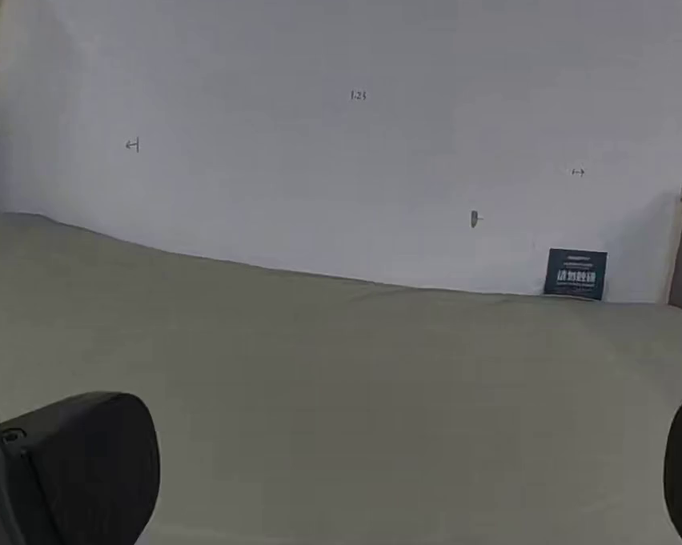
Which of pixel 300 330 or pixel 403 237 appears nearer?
pixel 300 330

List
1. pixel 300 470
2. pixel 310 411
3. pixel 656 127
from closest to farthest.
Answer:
pixel 300 470, pixel 310 411, pixel 656 127

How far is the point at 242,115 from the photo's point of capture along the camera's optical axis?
1.140m

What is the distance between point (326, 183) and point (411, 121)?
0.884ft

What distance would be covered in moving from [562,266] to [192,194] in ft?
3.380

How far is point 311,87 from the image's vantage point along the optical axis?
1.098m

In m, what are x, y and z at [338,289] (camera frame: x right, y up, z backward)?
(-0.005, -0.040, -1.073)

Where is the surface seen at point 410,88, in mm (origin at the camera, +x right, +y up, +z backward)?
(168, 461, -1067)

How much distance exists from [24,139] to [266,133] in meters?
0.877

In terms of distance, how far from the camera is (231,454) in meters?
0.468

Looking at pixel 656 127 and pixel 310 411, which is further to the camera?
pixel 656 127

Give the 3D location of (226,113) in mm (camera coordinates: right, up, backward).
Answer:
(-317, 409, -1144)

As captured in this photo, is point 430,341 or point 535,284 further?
point 535,284

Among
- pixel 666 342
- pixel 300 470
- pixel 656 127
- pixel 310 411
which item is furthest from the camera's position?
pixel 656 127

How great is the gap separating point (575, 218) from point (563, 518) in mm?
921

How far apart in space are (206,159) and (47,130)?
596 millimetres

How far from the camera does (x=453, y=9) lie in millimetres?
996

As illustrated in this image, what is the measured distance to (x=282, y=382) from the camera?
629mm

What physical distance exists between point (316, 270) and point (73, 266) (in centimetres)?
61.3

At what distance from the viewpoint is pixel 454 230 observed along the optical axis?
1.151 m

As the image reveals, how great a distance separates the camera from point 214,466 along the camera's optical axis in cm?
44.4

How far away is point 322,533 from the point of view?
0.375 metres

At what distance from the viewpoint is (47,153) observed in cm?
125.1
